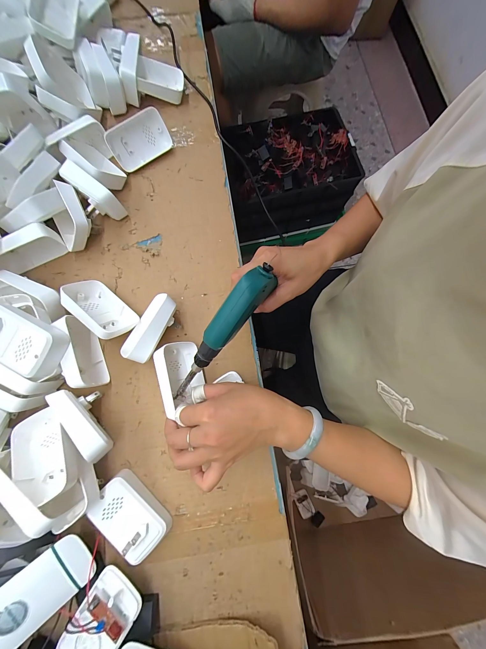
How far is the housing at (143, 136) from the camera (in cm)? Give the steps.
Opposite edges: (113, 155), (165, 125)
Actual size ≈ 9.8 cm
Apparent size = √((165 − 113)² + (155 − 125)²) = 60 px
Focal length ≈ 240 px
Depth = focal length × actual size / apparent size = 240 × 9.8 / 60 = 39.2 cm
